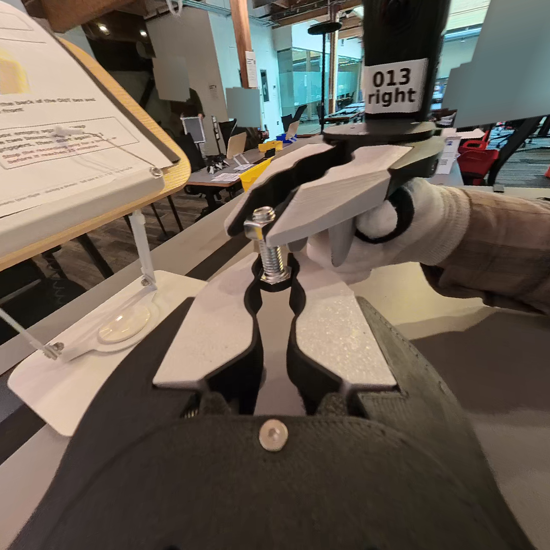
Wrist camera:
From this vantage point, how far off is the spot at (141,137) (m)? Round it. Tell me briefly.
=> Measured from the camera, the spot at (141,137) is 0.28 m away.
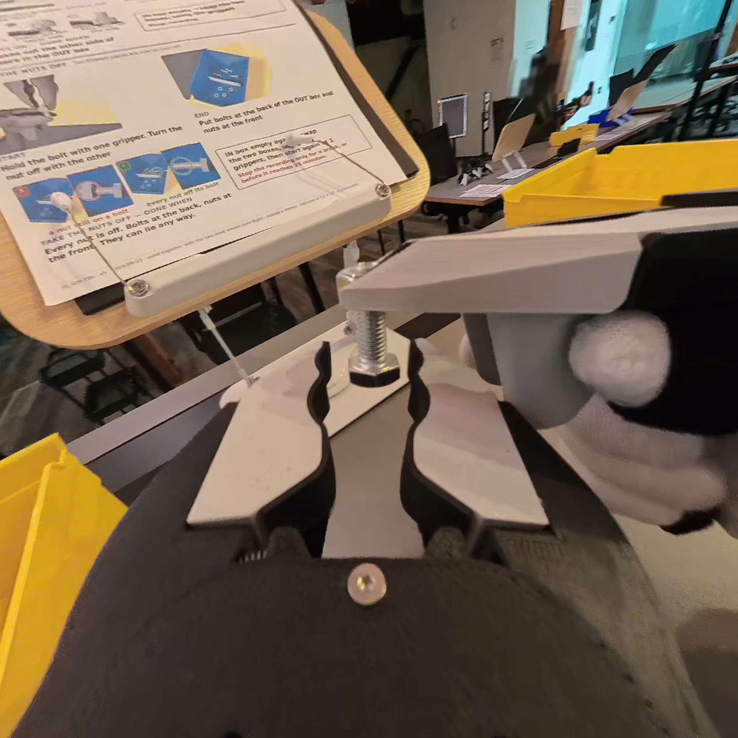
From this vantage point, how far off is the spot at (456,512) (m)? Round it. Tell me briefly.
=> Measured from the camera, the spot at (456,512) is 0.06 m away.
